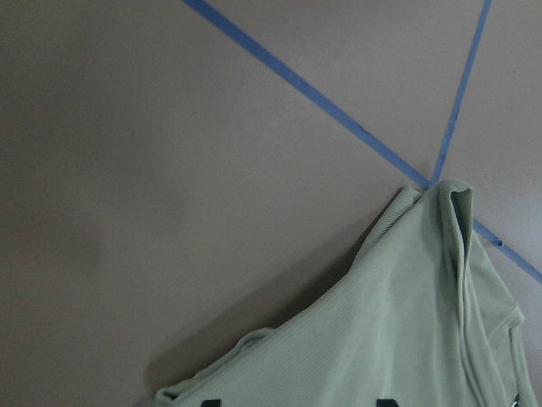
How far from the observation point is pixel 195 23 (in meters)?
0.24

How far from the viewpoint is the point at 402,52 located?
0.34m

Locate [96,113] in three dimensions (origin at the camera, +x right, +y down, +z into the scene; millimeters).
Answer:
(-95, -50, 214)

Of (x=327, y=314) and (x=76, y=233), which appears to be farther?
(x=327, y=314)

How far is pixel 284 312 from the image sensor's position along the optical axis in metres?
0.27

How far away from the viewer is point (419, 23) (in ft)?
1.16

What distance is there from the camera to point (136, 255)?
0.740 ft

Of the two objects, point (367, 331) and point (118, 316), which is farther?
point (367, 331)

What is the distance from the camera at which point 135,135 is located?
225 millimetres

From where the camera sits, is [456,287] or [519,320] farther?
[519,320]

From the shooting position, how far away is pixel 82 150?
210 mm

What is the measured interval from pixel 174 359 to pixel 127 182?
0.354ft

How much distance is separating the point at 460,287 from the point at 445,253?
34mm

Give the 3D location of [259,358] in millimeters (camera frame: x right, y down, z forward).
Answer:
(-8, 99, 255)

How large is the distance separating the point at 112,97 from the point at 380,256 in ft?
0.74

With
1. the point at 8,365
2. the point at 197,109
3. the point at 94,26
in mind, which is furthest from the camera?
the point at 197,109

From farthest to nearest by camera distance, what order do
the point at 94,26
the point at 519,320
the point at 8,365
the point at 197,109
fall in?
the point at 519,320 → the point at 197,109 → the point at 94,26 → the point at 8,365

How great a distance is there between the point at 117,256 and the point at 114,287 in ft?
0.06

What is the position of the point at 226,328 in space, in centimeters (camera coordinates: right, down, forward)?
(-2.9, 7.8, 25.2)

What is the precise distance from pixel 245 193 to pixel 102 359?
127 millimetres

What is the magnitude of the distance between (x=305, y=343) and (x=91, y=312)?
0.460 ft

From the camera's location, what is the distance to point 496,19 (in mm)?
420

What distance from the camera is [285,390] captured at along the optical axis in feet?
0.86
